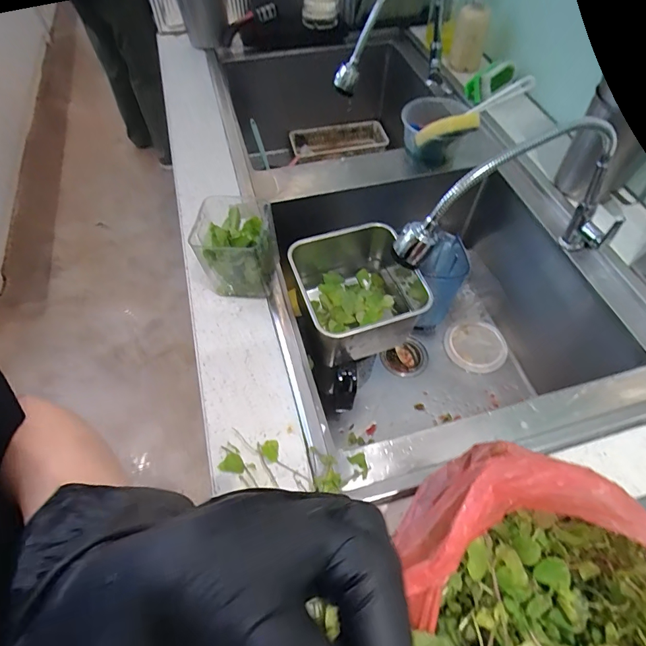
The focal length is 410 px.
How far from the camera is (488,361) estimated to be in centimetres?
90.4

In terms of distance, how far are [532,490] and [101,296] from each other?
172.5cm

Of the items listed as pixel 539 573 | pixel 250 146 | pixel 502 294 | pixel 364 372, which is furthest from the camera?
pixel 250 146

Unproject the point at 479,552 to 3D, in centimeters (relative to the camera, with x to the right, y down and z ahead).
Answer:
(12.5, 18.3, 32.4)

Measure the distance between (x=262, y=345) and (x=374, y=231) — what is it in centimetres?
26.0

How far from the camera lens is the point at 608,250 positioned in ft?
2.26

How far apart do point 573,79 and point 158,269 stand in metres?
1.54

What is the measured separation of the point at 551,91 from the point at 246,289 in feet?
3.17

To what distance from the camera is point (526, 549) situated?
12.96 inches

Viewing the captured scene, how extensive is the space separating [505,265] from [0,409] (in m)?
0.99

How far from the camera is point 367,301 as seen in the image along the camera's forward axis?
0.66 m

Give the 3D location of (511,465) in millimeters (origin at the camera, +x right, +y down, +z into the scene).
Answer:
(142, 107, 305)

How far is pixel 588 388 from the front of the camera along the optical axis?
0.58m

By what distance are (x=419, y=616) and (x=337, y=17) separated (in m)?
1.32

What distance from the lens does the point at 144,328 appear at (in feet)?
5.26

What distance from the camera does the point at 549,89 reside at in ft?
3.34

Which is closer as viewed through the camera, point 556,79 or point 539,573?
point 539,573

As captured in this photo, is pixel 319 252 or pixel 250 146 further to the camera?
pixel 250 146

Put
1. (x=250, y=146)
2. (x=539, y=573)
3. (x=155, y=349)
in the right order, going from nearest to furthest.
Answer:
(x=539, y=573) < (x=250, y=146) < (x=155, y=349)

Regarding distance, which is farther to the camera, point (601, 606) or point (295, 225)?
point (295, 225)

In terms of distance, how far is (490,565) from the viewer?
0.32 meters

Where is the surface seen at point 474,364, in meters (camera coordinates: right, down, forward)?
(0.342, 0.093, 0.916)

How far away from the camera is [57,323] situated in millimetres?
1567
